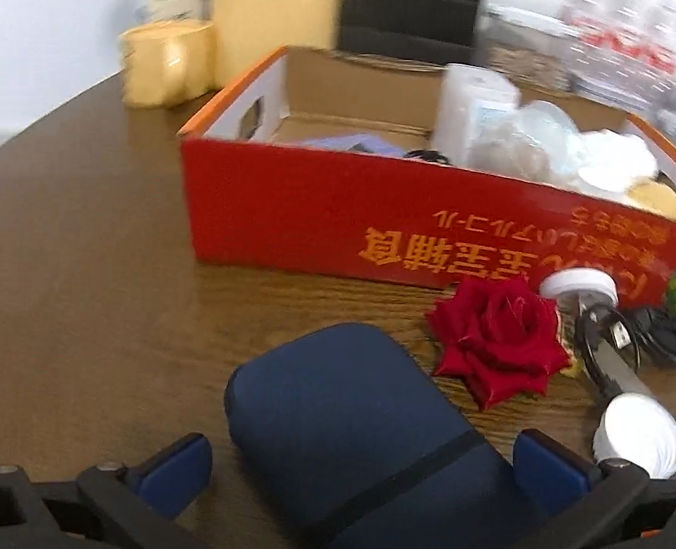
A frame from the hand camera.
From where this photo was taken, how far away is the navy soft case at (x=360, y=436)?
Around 13.8cm

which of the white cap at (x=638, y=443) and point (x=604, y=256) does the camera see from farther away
Point (x=604, y=256)

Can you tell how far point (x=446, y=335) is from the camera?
Around 19.9cm

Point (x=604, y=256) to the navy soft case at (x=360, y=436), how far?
Around 16.2cm

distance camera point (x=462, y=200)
Around 20.7cm

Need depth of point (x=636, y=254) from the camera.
Around 21.3cm

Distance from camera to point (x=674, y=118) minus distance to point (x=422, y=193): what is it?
Around 39.0cm

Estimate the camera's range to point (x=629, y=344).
Around 22.4cm

